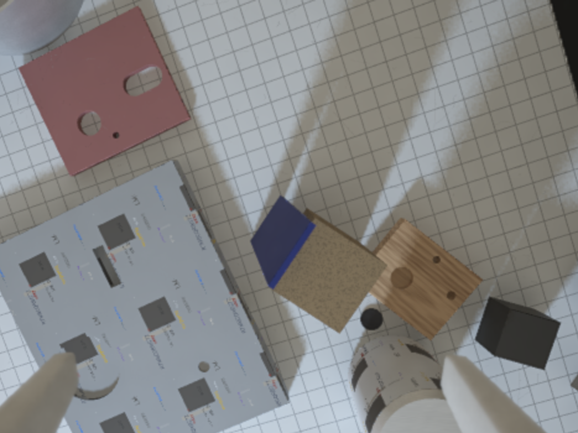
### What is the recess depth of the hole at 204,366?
0.3 cm.

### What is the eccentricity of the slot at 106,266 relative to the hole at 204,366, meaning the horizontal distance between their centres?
11.4 cm.

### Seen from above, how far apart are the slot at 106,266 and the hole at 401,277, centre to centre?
23.7 cm.

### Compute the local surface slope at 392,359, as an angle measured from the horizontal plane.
90 degrees.

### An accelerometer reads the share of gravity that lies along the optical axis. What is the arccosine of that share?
5 degrees.

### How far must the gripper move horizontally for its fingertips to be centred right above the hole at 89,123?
17.7 cm.

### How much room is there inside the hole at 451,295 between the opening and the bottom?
0.6 cm.

